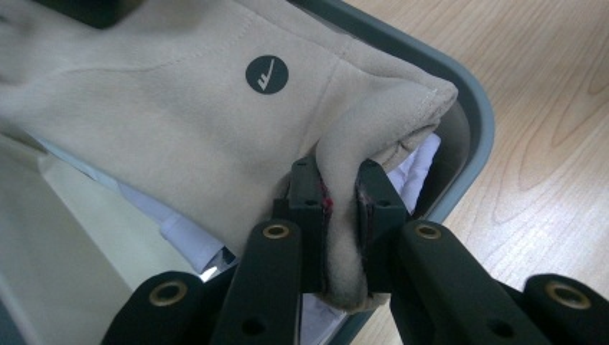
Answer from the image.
Check whether the width of the round dark logo is under 4 cm. (Y/N)
Answer:
Y
Where along the depth axis is the round dark logo, counting from the camera?
Answer:
12.1 cm
